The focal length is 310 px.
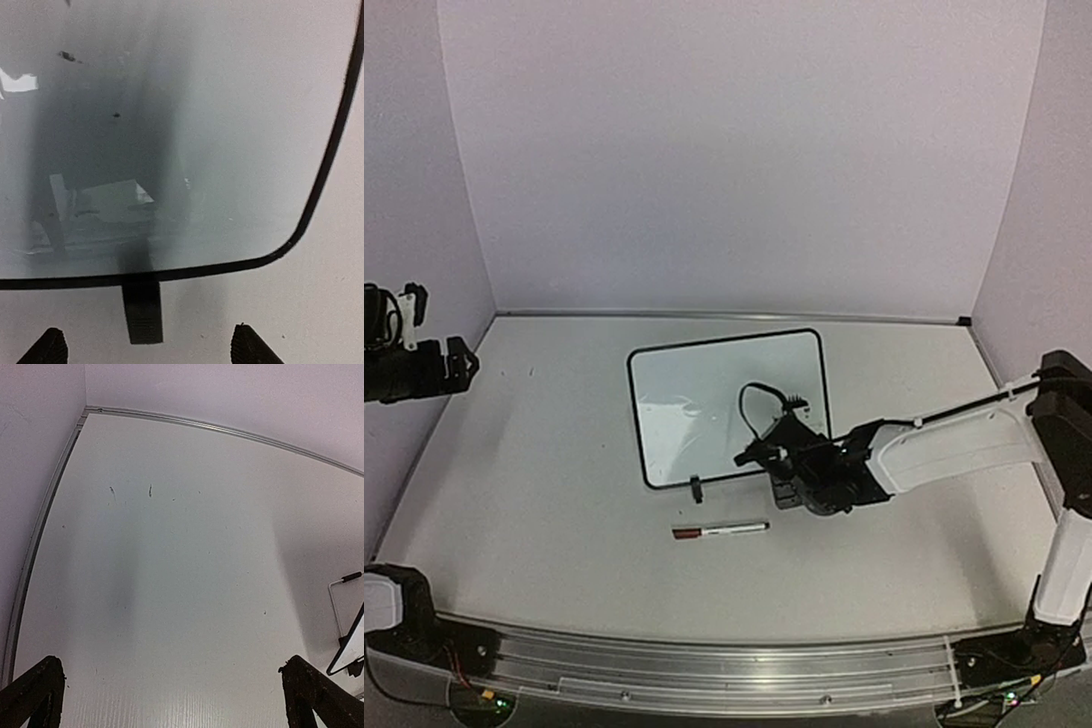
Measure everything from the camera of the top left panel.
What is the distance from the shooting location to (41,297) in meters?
0.123

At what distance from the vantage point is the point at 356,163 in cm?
20.0

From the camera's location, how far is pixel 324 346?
0.150 metres

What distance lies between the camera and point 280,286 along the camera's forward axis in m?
0.155

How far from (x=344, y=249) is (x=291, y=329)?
0.202 feet

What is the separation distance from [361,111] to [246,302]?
181 mm

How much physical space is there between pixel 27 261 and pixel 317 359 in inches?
6.37

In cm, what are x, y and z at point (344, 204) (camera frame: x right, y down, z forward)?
(10.6, 1.4, 18.5)

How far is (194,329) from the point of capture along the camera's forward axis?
0.137 meters

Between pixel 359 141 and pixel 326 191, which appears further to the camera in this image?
pixel 359 141

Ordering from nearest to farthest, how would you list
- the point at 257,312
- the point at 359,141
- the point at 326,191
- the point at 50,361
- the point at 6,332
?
the point at 50,361 → the point at 6,332 → the point at 257,312 → the point at 326,191 → the point at 359,141

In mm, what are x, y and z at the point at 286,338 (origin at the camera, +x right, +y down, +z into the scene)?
(57, 82, 146)

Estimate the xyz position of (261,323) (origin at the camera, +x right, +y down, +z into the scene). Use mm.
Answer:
(42, 72, 146)

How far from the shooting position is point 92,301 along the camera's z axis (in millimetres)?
129

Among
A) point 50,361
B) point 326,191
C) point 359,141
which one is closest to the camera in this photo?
point 50,361

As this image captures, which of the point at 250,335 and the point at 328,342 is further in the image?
the point at 328,342

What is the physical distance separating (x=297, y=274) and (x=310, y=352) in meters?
0.046

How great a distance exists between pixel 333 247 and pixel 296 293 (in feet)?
0.128

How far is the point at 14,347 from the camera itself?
112 mm

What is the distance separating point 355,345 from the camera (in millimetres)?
155

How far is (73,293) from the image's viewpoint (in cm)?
12.8

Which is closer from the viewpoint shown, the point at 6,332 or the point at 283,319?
the point at 6,332

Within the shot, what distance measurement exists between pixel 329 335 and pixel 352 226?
0.230 feet
